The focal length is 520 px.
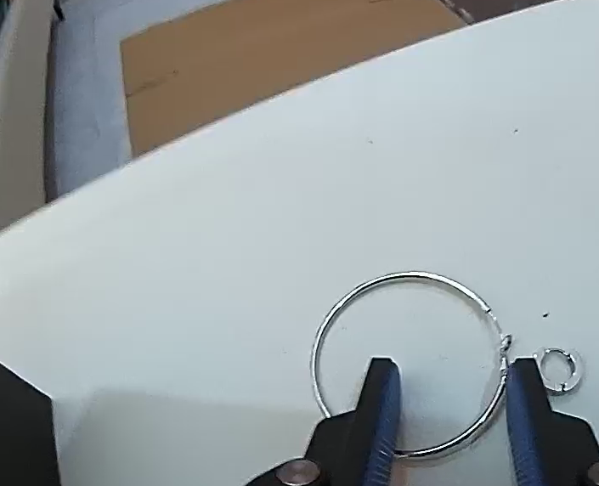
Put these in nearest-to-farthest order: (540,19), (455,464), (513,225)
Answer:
(455,464)
(513,225)
(540,19)

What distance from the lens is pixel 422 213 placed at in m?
0.16

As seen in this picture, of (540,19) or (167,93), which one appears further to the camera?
(167,93)

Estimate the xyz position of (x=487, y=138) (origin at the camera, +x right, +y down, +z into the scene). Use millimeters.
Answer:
(63, -36, 167)

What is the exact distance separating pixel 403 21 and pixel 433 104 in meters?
0.89

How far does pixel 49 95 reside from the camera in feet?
3.44

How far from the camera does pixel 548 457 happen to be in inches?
3.04

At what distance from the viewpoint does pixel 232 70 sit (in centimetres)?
96.6

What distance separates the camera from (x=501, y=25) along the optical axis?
202 millimetres

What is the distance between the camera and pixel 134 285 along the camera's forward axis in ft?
0.53

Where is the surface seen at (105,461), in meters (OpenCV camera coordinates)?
(-0.058, 0.059, 0.132)

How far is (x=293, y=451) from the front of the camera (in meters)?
0.12

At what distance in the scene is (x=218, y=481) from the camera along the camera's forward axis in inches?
4.85

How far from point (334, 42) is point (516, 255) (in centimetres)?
90.7

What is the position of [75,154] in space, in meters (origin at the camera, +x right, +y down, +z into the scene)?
(-0.436, -0.160, 0.924)

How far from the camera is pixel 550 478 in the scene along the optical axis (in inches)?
2.85

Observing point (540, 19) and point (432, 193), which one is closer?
point (432, 193)

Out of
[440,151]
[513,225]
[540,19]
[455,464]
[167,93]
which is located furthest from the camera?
[167,93]

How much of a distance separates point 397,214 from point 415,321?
3.6 cm

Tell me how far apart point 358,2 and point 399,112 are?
0.97 metres

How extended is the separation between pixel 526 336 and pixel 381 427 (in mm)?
53

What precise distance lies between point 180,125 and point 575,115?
2.679 ft

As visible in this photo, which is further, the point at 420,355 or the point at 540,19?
the point at 540,19
